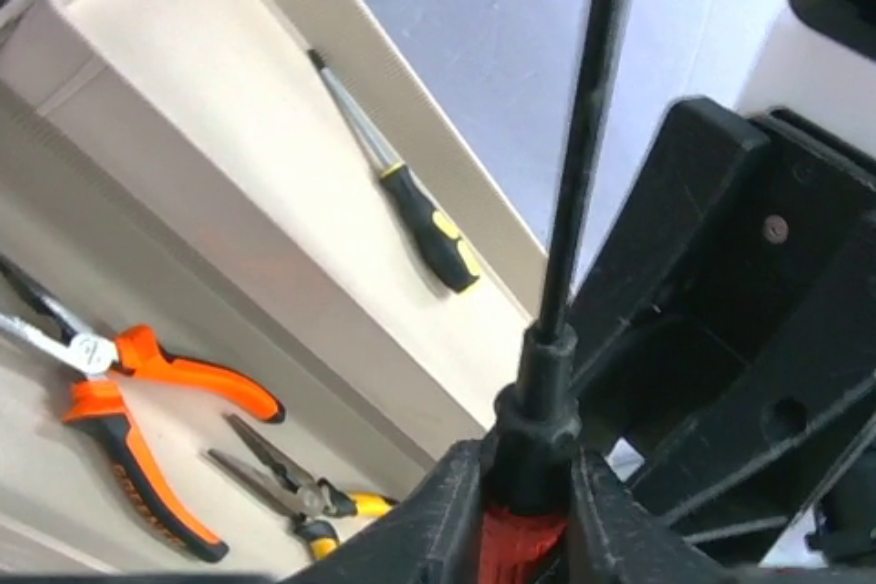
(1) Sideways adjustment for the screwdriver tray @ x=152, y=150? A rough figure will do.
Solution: 14 cm to the left
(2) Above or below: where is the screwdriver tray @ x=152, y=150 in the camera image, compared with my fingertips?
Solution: above
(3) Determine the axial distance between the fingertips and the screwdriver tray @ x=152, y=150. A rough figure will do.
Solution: 14 cm
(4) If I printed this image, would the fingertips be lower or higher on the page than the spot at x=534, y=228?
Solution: lower
